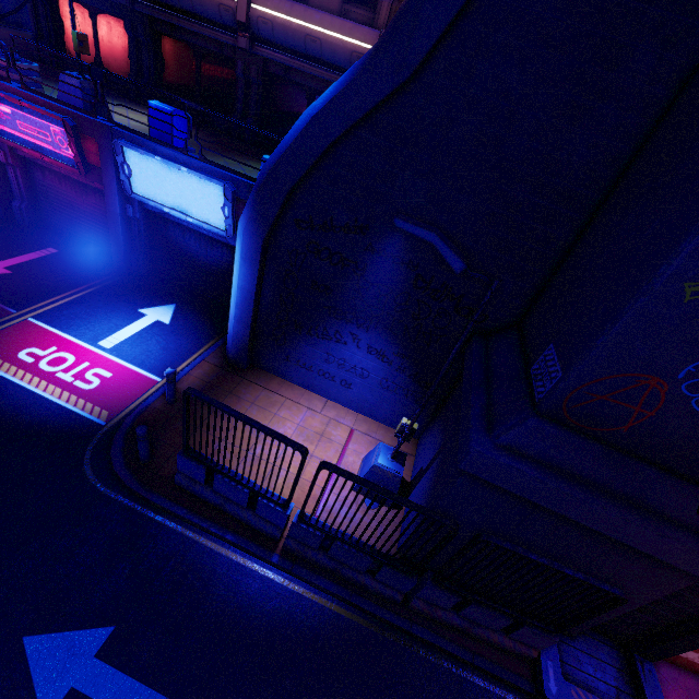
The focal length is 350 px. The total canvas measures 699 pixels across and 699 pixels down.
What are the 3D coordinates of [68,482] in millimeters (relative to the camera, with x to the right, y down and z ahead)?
(-5664, 2673, 7039)

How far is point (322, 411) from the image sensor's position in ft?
33.3

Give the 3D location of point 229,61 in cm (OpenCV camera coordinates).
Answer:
(-477, -1147, 1393)

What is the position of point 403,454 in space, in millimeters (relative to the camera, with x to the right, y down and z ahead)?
(1298, 2530, 8391)

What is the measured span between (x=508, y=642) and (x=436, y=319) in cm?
649

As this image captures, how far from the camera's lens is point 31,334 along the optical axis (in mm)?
9578

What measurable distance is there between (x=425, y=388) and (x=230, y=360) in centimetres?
577

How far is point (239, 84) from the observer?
45.4 ft

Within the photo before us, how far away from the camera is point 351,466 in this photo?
8.96 metres

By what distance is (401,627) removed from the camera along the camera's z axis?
21.6ft

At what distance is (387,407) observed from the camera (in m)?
10.0

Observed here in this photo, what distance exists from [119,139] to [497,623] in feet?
47.8

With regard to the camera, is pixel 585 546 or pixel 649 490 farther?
pixel 585 546

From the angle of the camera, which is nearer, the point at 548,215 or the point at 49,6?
the point at 548,215

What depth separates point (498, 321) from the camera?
776cm

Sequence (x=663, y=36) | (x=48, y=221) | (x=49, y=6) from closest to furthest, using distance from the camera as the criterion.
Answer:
(x=663, y=36), (x=48, y=221), (x=49, y=6)

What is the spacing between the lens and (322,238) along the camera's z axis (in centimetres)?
800

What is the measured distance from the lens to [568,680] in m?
6.64

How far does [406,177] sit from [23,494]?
31.4ft

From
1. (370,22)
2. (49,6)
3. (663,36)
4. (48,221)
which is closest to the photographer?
(663,36)

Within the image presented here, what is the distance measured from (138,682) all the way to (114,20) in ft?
71.3

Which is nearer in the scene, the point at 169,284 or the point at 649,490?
the point at 649,490

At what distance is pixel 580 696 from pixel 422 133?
10.6 metres
